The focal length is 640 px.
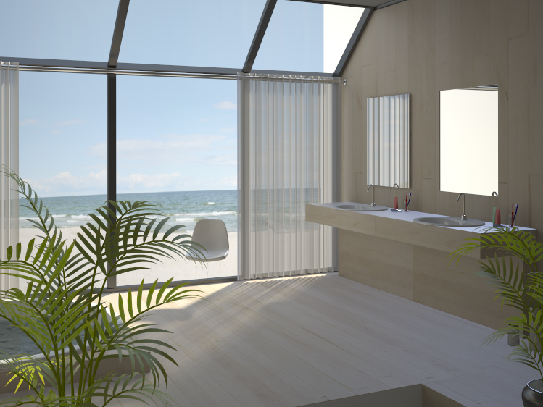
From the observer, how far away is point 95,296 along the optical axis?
7.99ft

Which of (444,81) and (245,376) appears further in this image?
(444,81)

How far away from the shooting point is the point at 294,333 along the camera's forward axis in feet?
15.8

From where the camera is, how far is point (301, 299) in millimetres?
5855

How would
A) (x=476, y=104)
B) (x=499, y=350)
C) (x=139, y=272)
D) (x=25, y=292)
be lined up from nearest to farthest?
1. (x=499, y=350)
2. (x=476, y=104)
3. (x=25, y=292)
4. (x=139, y=272)

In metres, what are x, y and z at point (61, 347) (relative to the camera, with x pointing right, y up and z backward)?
(-0.71, -0.49, -2.19)

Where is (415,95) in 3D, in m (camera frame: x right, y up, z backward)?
(1.30, 0.98, -5.85)

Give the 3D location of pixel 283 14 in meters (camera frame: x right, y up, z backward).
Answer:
(0.33, 4.98, -16.61)

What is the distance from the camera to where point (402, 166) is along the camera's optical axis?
6033 millimetres

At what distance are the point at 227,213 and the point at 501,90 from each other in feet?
40.4

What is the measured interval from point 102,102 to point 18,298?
14.5m

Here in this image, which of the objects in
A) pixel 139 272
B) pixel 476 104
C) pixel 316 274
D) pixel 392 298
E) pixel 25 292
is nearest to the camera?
pixel 476 104

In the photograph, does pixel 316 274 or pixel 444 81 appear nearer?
pixel 444 81

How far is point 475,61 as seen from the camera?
5.17 metres

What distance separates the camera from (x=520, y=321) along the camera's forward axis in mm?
3132

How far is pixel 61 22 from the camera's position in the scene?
1523cm

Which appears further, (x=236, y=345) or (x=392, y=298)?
(x=392, y=298)

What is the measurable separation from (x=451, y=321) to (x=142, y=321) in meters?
2.41

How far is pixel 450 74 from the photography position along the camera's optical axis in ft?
17.8

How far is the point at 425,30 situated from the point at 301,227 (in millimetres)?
2329

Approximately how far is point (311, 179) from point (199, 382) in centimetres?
331

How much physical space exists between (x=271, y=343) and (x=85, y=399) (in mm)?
2456

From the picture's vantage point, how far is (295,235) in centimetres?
671
